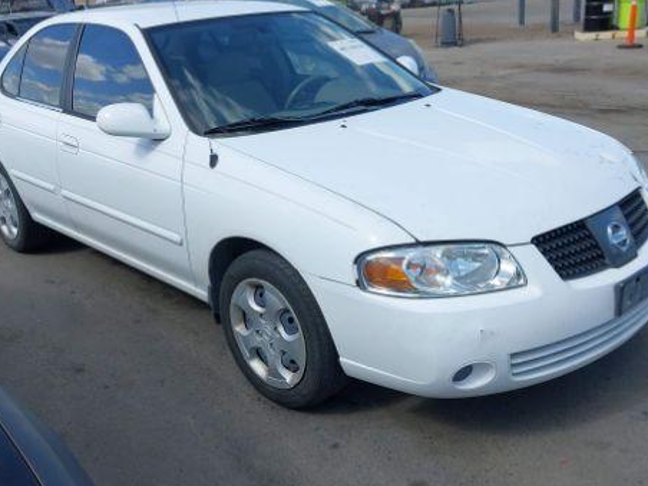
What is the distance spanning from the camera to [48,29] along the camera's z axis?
16.0ft

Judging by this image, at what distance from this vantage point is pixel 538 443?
3.12m

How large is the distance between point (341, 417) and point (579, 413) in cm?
97

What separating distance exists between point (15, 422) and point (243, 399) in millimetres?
1689

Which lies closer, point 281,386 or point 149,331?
point 281,386

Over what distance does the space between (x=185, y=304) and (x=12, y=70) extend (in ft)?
6.86

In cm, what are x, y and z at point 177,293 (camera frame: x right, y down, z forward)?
(-88, 30, 466)

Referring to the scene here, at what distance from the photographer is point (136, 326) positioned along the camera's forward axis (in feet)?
13.9

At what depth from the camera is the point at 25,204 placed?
16.8 feet

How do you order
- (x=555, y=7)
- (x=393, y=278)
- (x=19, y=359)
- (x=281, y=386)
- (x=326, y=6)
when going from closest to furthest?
1. (x=393, y=278)
2. (x=281, y=386)
3. (x=19, y=359)
4. (x=326, y=6)
5. (x=555, y=7)

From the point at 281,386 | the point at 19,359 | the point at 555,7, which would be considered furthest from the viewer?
the point at 555,7

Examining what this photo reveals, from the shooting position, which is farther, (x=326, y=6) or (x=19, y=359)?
(x=326, y=6)

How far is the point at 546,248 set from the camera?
2977mm

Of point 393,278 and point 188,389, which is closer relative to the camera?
point 393,278

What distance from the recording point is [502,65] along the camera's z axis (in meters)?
15.1

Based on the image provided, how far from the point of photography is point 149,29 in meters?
4.06

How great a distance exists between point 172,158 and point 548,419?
6.53ft

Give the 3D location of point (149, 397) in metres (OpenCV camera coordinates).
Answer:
(-0.79, 0.70, 3.54)

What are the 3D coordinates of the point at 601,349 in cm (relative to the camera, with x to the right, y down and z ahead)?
(107, 41, 313)

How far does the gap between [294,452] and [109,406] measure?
0.93 meters

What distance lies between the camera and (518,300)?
284cm

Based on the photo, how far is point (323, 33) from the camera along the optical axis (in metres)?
4.50

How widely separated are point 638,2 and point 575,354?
17.7m
